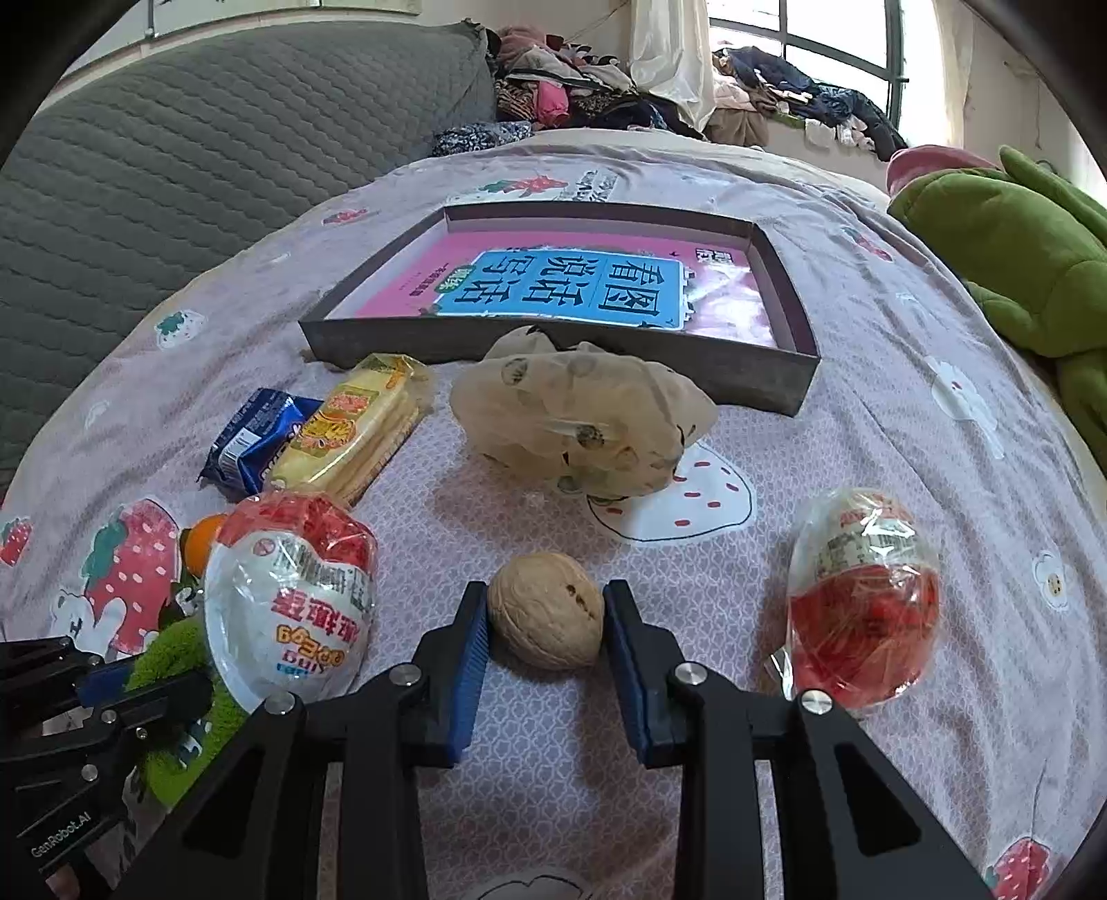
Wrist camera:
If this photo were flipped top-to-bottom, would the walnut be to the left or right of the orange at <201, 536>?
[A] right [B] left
[A] right
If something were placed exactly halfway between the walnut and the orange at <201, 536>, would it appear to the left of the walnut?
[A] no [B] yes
[B] yes
